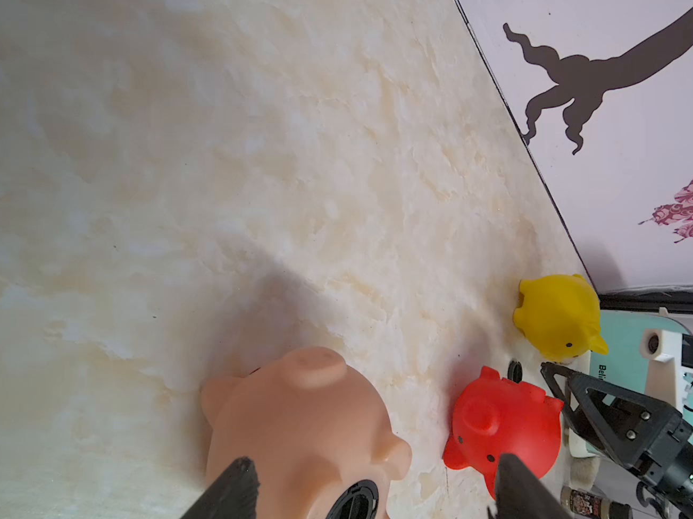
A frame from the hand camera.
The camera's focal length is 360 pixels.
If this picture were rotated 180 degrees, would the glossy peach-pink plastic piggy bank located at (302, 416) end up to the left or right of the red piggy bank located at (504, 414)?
right
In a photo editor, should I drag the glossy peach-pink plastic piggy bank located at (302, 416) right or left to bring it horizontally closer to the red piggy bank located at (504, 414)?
right
